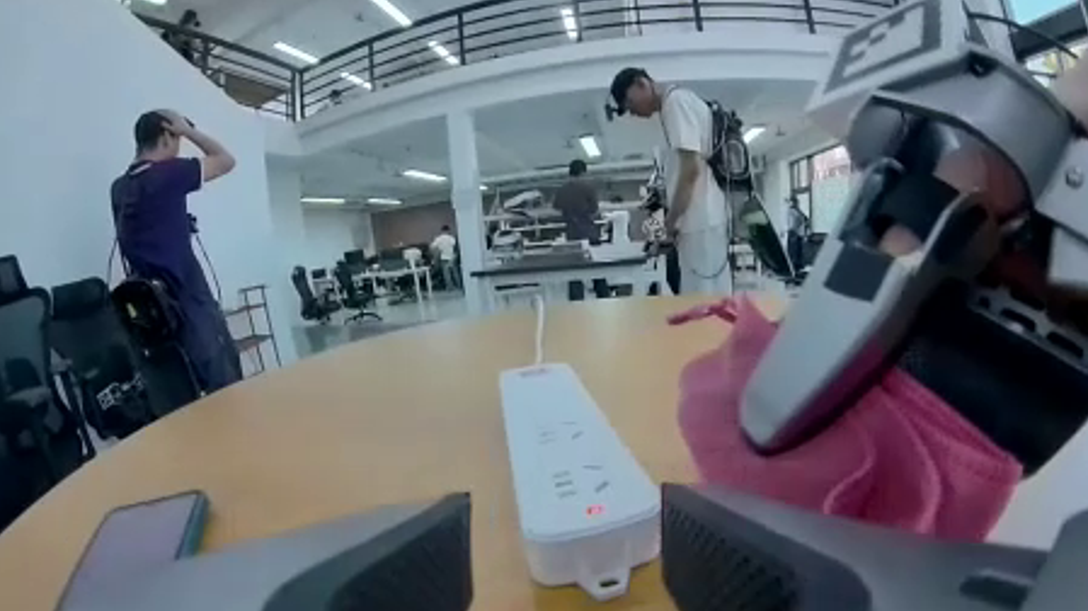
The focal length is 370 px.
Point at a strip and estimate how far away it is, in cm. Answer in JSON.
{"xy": [573, 464], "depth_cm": 15.1}
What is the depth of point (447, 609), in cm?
6.5
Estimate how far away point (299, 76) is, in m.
3.186
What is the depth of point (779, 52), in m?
2.577
